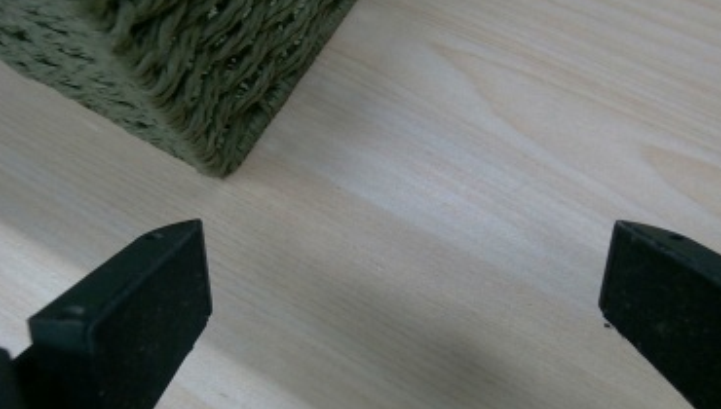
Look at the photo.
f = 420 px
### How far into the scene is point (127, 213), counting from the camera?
Approx. 149 millimetres.

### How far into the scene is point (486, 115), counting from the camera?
Approx. 157 millimetres.

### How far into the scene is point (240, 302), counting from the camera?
Approx. 139 millimetres.

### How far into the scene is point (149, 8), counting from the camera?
Approx. 88 millimetres.

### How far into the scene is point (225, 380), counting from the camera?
Approx. 131 millimetres.

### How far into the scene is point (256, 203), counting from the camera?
Approx. 149 millimetres.

